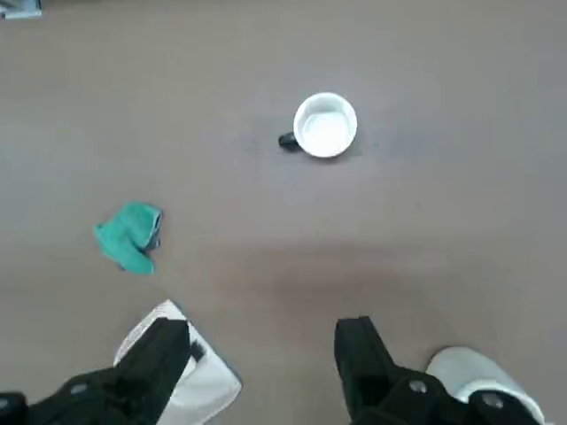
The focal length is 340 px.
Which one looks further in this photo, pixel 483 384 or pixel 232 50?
pixel 232 50

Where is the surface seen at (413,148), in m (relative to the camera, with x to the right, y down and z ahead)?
(0.219, -0.117, 0.588)

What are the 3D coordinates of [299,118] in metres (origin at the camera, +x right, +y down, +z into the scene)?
(0.021, -0.152, 0.530)

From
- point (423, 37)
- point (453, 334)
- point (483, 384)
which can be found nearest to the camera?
point (483, 384)

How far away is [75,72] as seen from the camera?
62.9 centimetres

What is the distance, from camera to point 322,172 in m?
0.608

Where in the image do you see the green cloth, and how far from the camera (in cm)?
(129,235), 62.0 cm

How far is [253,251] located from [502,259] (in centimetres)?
44.1

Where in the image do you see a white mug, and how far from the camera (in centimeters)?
(325, 127), 58.3 centimeters

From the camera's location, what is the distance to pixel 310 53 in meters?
0.586

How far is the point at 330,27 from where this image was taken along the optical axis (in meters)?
0.578

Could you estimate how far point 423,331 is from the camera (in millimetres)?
622

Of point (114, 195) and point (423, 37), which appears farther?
point (114, 195)

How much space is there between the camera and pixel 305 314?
0.641 meters

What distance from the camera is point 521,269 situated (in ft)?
1.950

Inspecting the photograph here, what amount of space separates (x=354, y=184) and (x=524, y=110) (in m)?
0.303

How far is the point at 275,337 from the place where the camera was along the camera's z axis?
0.652 meters

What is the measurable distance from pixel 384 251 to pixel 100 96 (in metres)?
0.592

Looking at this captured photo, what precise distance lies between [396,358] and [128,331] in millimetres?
522
